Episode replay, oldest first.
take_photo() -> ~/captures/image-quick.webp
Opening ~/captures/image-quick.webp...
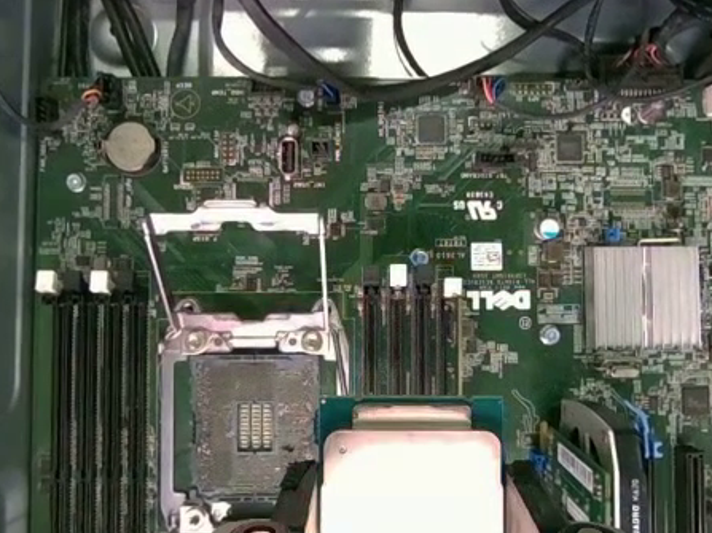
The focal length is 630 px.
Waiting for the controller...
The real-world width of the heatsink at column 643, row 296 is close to 0.05m.
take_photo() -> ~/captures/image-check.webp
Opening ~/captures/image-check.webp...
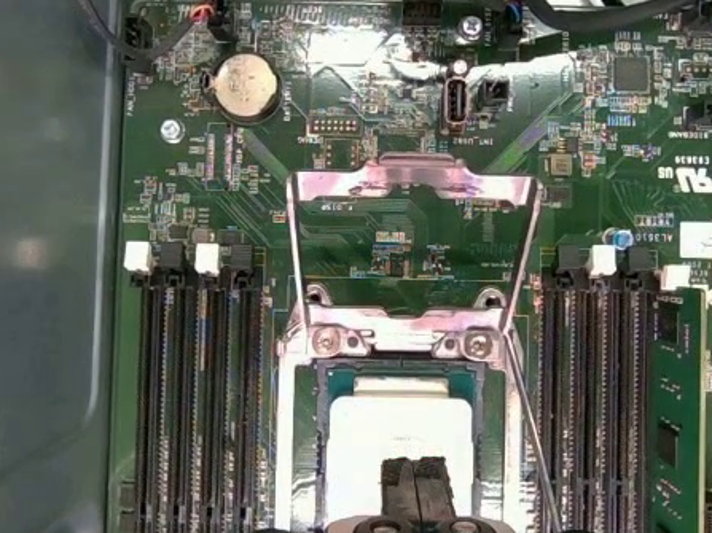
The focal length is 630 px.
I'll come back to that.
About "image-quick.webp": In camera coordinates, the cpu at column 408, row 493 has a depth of 0.15m.
